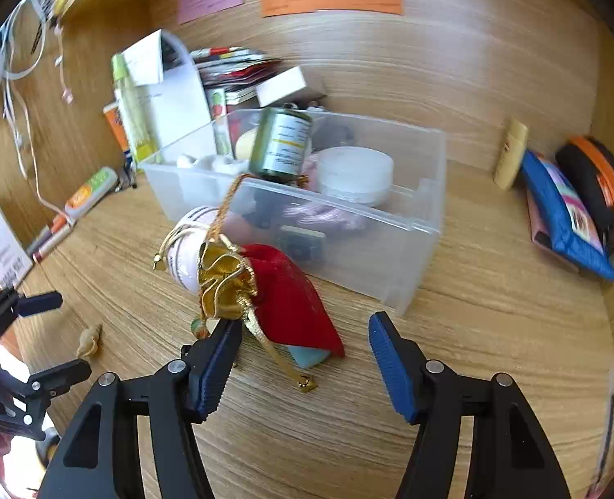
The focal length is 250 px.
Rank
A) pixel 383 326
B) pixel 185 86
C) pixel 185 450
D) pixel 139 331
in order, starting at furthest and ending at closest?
pixel 185 86 > pixel 139 331 > pixel 383 326 > pixel 185 450

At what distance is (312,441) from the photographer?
0.108m

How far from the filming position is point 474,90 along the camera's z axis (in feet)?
0.779

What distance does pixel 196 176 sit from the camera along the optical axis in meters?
0.166

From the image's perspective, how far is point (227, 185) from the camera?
15.7cm

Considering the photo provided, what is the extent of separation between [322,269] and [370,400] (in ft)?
0.306

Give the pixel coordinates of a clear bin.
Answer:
(390, 244)

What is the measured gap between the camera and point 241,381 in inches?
5.29

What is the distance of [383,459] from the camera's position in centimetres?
9.6

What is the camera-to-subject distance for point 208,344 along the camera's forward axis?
0.083m

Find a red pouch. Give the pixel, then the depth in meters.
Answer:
[296, 301], 0.119 meters

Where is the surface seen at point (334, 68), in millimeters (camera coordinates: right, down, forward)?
(41, -265, 300)

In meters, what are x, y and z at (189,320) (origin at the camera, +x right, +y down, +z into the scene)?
(-0.085, 0.052, 0.165)

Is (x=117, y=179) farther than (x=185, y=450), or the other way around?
(x=117, y=179)

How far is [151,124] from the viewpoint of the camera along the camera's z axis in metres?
0.330

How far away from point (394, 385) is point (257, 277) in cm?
7.1

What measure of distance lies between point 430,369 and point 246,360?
112 millimetres

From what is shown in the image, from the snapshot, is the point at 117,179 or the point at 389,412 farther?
the point at 117,179

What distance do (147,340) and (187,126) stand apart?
0.301m
